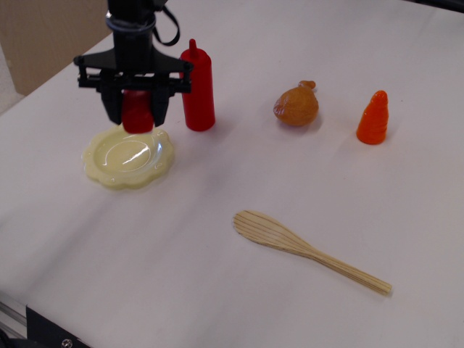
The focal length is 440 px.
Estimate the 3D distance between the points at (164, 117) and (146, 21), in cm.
9.9
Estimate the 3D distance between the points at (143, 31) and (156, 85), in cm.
6.3
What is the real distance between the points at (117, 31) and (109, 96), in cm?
7.1
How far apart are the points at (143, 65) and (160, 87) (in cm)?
2.6
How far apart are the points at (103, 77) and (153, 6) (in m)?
0.088
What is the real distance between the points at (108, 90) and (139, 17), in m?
0.081
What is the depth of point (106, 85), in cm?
39.3
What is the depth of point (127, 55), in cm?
37.2
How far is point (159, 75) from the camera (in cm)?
41.3
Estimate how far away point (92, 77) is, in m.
0.401
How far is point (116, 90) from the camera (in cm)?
40.0
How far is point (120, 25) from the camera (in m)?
0.349
